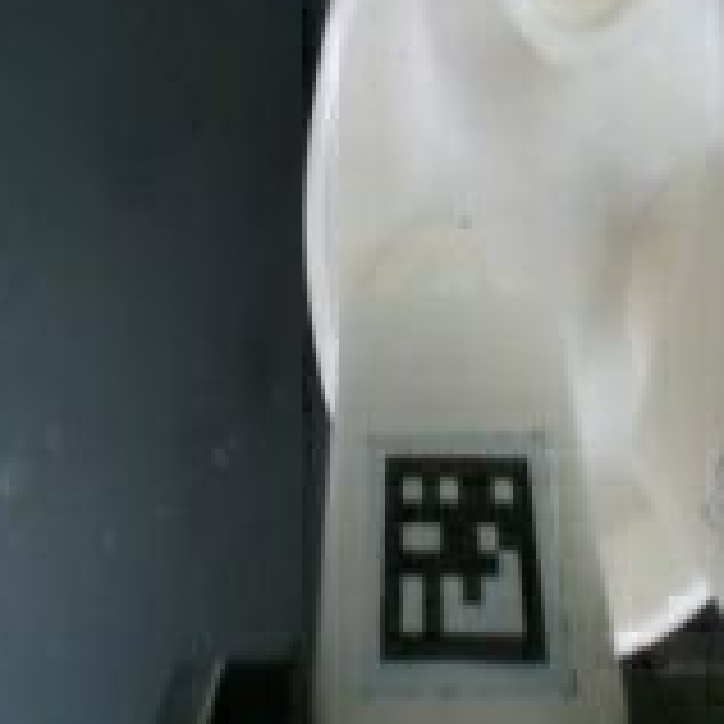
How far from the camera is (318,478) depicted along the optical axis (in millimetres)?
165

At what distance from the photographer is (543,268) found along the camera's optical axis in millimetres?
153

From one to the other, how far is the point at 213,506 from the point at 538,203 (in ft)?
0.27

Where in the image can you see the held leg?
(474,561)

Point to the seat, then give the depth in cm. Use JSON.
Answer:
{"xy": [428, 217], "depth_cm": 15.1}

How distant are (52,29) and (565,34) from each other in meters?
0.10

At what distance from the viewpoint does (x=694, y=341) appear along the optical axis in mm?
125

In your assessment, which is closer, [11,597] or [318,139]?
[318,139]

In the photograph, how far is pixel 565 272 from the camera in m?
0.15

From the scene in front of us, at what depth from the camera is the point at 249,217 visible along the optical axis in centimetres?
15.2

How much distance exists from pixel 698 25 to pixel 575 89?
0.081ft

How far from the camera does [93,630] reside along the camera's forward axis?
17.2cm

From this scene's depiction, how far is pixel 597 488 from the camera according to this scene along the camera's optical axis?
0.16 m

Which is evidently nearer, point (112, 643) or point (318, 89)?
point (318, 89)

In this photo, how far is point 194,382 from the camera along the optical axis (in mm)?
160

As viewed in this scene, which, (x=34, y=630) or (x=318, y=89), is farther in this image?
(x=34, y=630)

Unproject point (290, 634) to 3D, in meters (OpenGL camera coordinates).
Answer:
(-0.017, -0.036, -0.173)

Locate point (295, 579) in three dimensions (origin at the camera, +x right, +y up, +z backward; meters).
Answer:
(-0.015, -0.028, -0.170)

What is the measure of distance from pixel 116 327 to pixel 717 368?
0.12m
